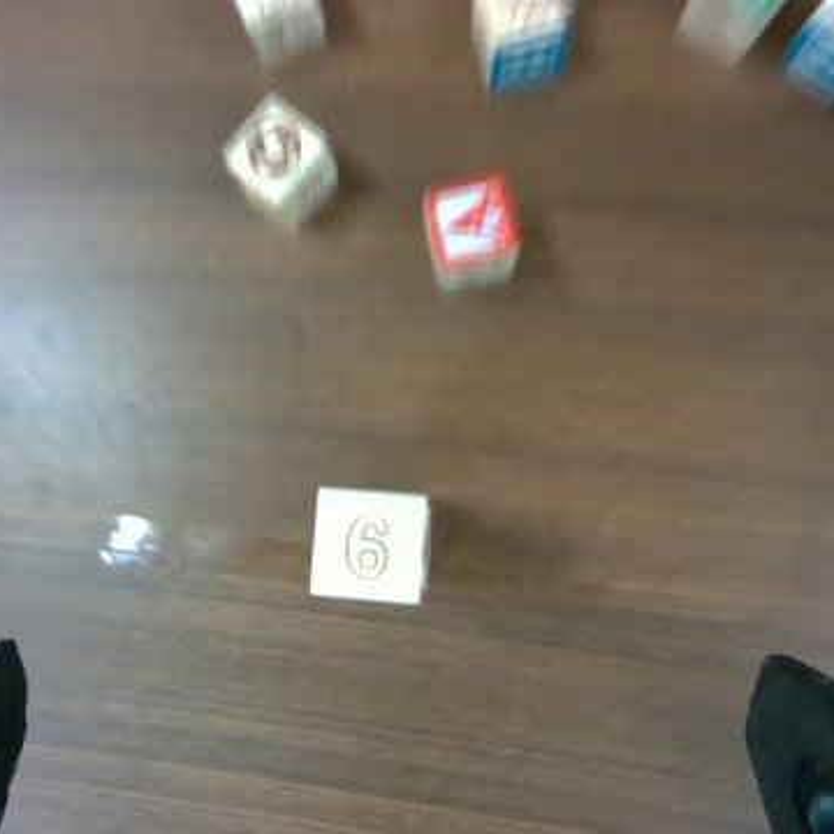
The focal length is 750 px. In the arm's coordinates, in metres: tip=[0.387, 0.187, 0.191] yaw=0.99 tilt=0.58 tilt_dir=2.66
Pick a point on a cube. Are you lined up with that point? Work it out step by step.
Cube: pixel (371, 545)
Going straight down, the gripper lands at: (414, 603)
Offset right in the picture ~ -0.011 m
Offset up in the picture ~ 0.015 m
Picture right, in the arm's axes = (cos(yaw), sin(yaw)) = (cos(0.99), sin(0.99)) = (0.549, 0.836)
Picture up, in the arm's axes = (-sin(yaw), cos(yaw)) = (-0.836, 0.549)
Move = offset right * picture right + offset up * picture up = -0.011 * (0.549, 0.836) + 0.015 * (-0.836, 0.549) = (-0.019, -0.001) m
Goal = tip + move = (0.387, 0.187) + (-0.019, -0.001) = (0.368, 0.186) m
Distance to move = sqrt((-0.019)**2 + (-0.001)**2) = 0.019 m
Lined up (within 0.02 m)? 0.019 < 0.02, so yes
